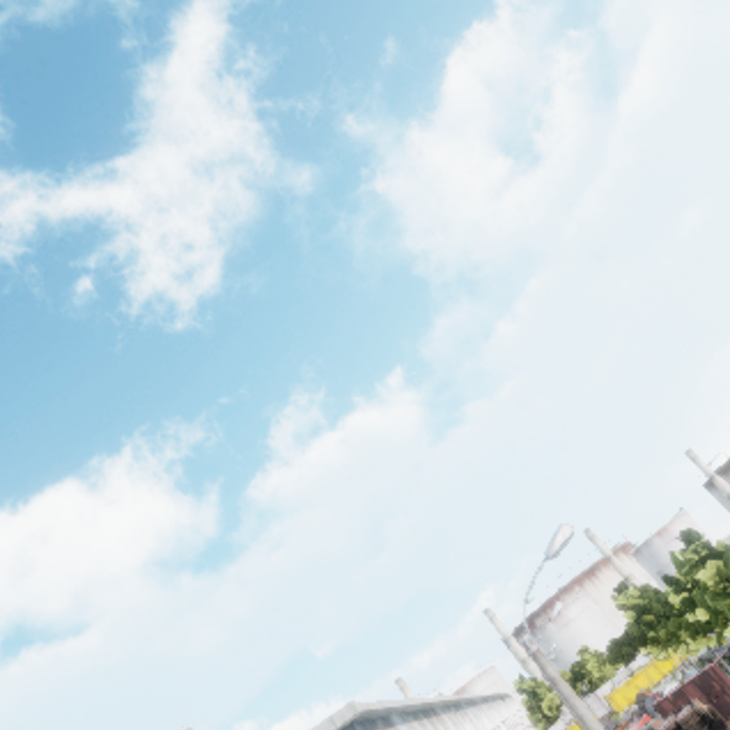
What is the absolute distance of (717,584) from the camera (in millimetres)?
42800

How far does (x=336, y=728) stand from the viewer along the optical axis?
15644 mm

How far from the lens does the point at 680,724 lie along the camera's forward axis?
36223mm

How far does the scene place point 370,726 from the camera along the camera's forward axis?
1731 cm

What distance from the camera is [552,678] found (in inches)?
589
